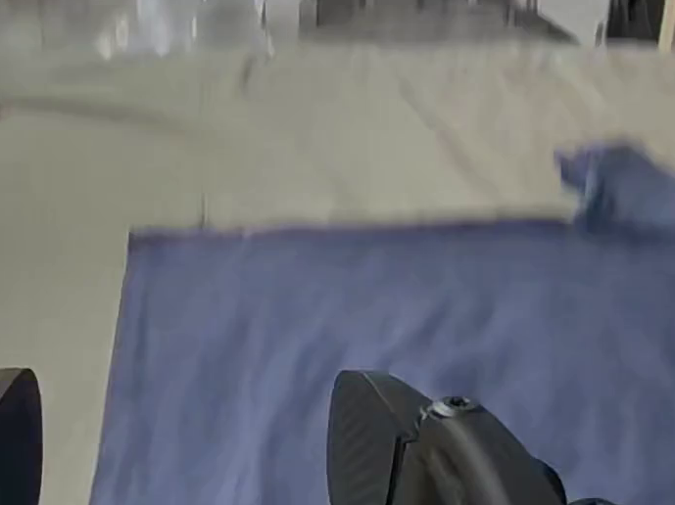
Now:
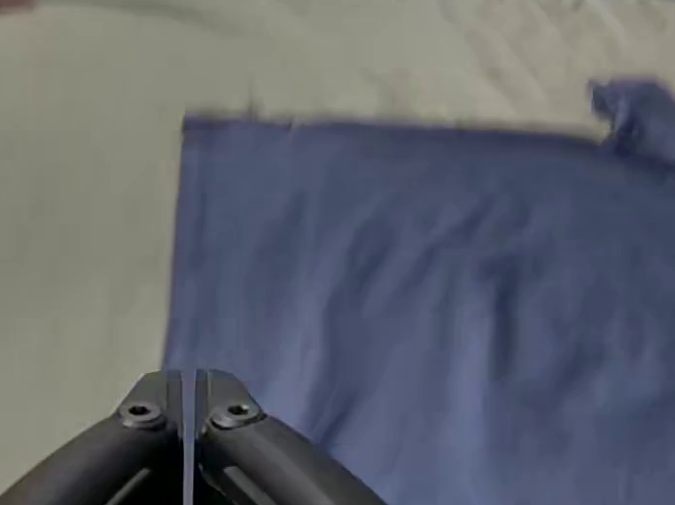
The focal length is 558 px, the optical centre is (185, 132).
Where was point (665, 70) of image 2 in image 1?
[637, 128]
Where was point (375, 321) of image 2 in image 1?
[320, 444]
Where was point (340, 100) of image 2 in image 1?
[293, 204]
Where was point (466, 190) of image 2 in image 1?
[424, 291]
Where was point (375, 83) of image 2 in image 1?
[331, 182]
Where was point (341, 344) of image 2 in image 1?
[282, 472]
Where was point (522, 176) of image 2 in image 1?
[485, 269]
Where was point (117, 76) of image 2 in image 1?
[68, 191]
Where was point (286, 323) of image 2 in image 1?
[225, 452]
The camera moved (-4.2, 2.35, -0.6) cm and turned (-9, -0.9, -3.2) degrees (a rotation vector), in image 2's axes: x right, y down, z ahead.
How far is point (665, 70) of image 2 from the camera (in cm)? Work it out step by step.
In image 1: (637, 128)
Lens distortion: too large to triangulate
Estimated depth ≈ 62.0 cm
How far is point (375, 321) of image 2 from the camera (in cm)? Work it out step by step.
In image 1: (320, 444)
Lens distortion: too large to triangulate
Estimated depth ≈ 32.0 cm
